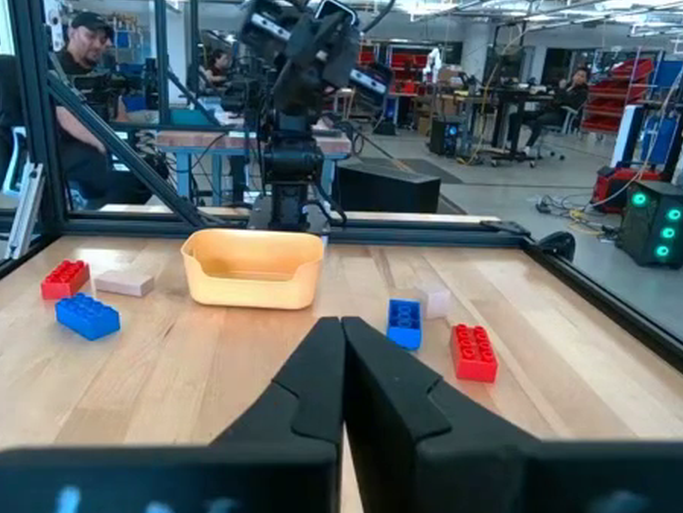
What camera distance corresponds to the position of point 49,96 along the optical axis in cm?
64.7

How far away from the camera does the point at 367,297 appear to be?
0.58 m

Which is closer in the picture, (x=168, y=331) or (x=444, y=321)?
(x=168, y=331)

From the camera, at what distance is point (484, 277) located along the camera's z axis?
0.67m

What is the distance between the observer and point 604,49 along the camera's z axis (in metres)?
4.89

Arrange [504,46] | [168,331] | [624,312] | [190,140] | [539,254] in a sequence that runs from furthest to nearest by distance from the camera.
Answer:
[504,46], [190,140], [539,254], [624,312], [168,331]

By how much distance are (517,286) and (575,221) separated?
3.83 m

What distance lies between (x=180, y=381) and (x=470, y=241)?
529mm

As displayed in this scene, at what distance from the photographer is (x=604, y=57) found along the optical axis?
499.9 cm

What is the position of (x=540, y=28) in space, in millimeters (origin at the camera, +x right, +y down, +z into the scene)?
(1955, -2257, 5041)

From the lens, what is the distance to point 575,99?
5.07m

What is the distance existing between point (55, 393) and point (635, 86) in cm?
572.0

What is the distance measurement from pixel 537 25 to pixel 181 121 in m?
4.33

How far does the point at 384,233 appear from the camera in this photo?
0.77 m

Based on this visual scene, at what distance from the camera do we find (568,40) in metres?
4.98

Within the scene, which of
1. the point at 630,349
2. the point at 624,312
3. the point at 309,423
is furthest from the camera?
the point at 624,312

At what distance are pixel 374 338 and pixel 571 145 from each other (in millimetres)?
6377

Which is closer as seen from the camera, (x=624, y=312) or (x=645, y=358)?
(x=645, y=358)

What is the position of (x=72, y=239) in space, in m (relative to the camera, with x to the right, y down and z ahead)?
(-0.398, -0.025, 0.690)

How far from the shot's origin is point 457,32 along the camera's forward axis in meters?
5.26

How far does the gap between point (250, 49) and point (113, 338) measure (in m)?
0.35

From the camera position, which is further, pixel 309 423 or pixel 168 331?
pixel 168 331

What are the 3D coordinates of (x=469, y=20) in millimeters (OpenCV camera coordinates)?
(1298, -2421, 5173)
